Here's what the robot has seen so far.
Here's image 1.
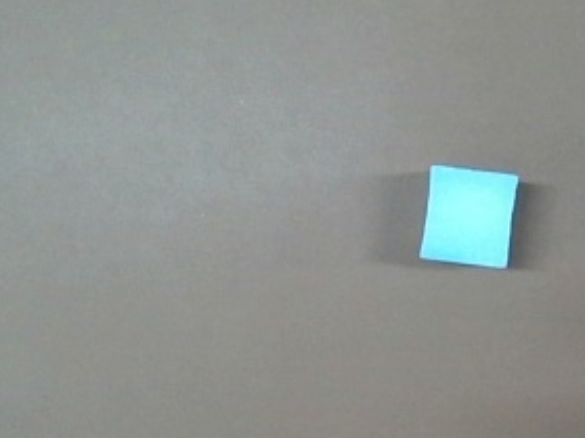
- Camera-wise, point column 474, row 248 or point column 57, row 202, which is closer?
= point column 474, row 248
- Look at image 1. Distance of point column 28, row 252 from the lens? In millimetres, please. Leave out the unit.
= 651
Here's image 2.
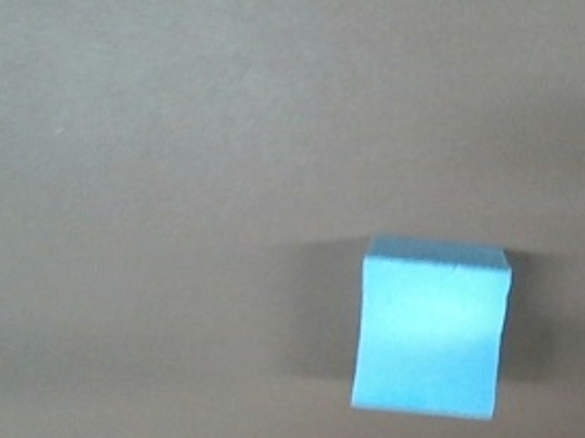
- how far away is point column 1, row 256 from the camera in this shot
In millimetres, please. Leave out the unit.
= 401
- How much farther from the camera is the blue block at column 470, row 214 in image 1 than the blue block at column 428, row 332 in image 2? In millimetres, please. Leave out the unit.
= 218
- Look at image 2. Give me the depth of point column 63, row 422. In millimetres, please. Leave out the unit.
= 408
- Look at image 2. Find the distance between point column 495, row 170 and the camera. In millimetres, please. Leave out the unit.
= 357
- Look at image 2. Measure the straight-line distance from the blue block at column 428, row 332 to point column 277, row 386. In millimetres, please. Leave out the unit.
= 102
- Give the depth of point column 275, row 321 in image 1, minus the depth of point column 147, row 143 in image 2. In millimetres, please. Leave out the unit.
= 234
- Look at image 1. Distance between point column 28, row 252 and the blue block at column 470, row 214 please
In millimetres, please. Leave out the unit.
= 335
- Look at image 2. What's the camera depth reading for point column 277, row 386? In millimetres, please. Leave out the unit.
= 388
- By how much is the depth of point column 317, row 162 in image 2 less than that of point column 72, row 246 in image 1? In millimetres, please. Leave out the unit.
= 275
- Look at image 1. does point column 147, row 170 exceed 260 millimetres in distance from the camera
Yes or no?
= yes
